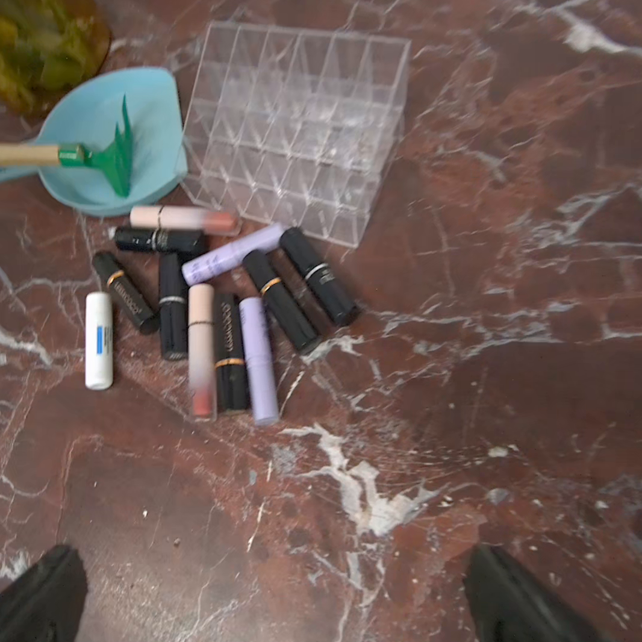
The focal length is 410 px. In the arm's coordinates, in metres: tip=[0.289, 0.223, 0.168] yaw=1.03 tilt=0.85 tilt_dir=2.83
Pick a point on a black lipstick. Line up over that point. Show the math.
Black lipstick: pixel (293, 321)
Going straight down, the gripper lands at: (343, 522)
Error right in the picture ≈ -0.026 m
Error up in the picture ≈ 0.115 m
Picture right, in the arm's axes = (cos(yaw), sin(yaw)) = (cos(1.03), sin(1.03)) = (0.515, 0.857)
Picture up, in the arm's axes = (-sin(yaw), cos(yaw)) = (-0.857, 0.515)
Move = error right * picture right + error up * picture up = -0.026 * (0.515, 0.857) + 0.115 * (-0.857, 0.515) = (-0.112, 0.037) m
Goal = tip + move = (0.289, 0.223) + (-0.112, 0.037) = (0.177, 0.260) m
Distance to move = sqrt((-0.112)^2 + 0.037^2) = 0.118 m
Already lined up (within 0.02 m)? 0.118 >= 0.02, so no
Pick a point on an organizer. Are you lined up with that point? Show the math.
Organizer: pixel (293, 125)
Going straight down, the gripper lands at: (343, 522)
Error right in the picture ≈ -0.021 m
Error up in the picture ≈ 0.254 m
Picture right, in the arm's axes = (cos(yaw), sin(yaw)) = (cos(1.03), sin(1.03)) = (0.515, 0.857)
Picture up, in the arm's axes = (-sin(yaw), cos(yaw)) = (-0.857, 0.515)
Move = error right * picture right + error up * picture up = -0.021 * (0.515, 0.857) + 0.254 * (-0.857, 0.515) = (-0.228, 0.113) m
Goal = tip + move = (0.289, 0.223) + (-0.228, 0.113) = (0.061, 0.336) m
Distance to move = sqrt((-0.228)^2 + 0.113^2) = 0.254 m
Lined up (within 0.02 m)? 0.254 >= 0.02, so no
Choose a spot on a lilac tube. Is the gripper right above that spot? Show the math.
Lilac tube: pixel (224, 258)
Going straight down, the gripper lands at: (343, 522)
Error right in the picture ≈ -0.078 m
Error up in the picture ≈ 0.168 m
Picture right, in the arm's axes = (cos(yaw), sin(yaw)) = (cos(1.03), sin(1.03)) = (0.515, 0.857)
Picture up, in the arm's axes = (-sin(yaw), cos(yaw)) = (-0.857, 0.515)
Move = error right * picture right + error up * picture up = -0.078 * (0.515, 0.857) + 0.168 * (-0.857, 0.515) = (-0.184, 0.020) m
Goal = tip + move = (0.289, 0.223) + (-0.184, 0.020) = (0.105, 0.243) m
Distance to move = sqrt((-0.184)^2 + 0.020^2) = 0.185 m
Lined up (within 0.02 m)? 0.185 >= 0.02, so no
